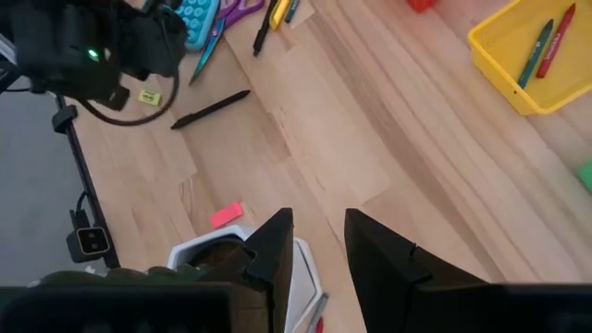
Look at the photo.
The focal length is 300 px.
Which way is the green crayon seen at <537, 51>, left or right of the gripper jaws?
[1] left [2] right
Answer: 2
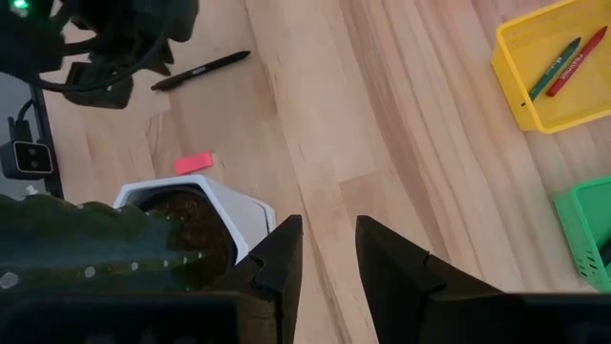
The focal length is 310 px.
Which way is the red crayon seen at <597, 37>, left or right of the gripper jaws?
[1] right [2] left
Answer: 1
